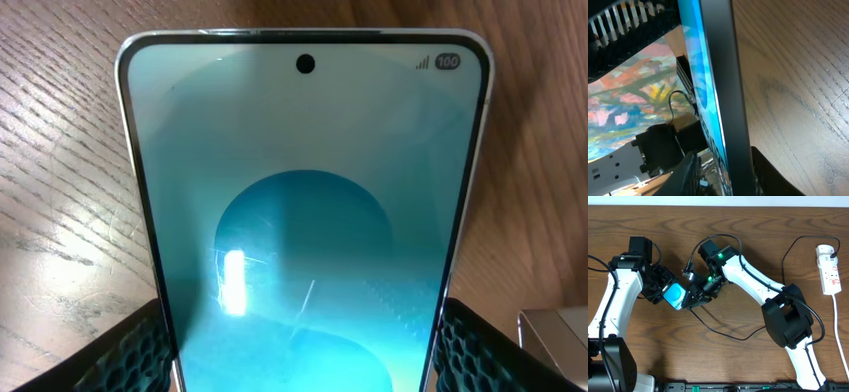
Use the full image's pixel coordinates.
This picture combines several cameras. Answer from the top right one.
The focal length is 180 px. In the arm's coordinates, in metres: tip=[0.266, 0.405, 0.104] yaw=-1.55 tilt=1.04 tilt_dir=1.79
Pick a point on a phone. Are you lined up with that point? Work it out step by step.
Phone: pixel (720, 81)
Where the gripper would land if lowered straight down: (837, 99)
Error right in the image ≈ 0.017 m (measured in the arm's xy plane; from this camera angle, the point appears left of the landing spot)
Error up in the image ≈ 0.061 m
Image right, in the arm's axes = (cos(yaw), sin(yaw)) = (cos(-1.55), sin(-1.55)) = (0.021, -1.000)
Image up, in the arm's axes = (-sin(yaw), cos(yaw)) = (1.000, 0.021)
Move = error right · image right + error up · image up = 0.017 · (0.021, -1.000) + 0.061 · (1.000, 0.021) = (0.061, -0.016) m
Goal = tip + move = (0.266, 0.405) + (0.061, -0.016) = (0.327, 0.389) m
Length of the move = √(0.061² + (-0.016)²) = 0.063 m
Lined up (within 0.02 m)? 0.063 ≥ 0.02, so no
